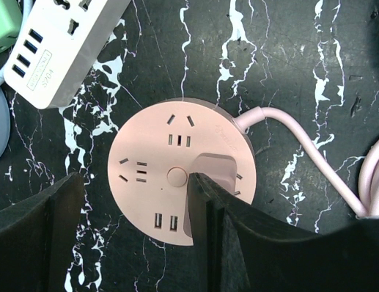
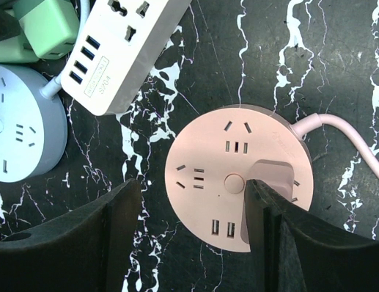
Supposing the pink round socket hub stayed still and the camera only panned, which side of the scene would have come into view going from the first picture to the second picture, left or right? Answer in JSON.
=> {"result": "left"}
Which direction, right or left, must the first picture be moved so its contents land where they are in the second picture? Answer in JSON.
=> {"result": "right"}
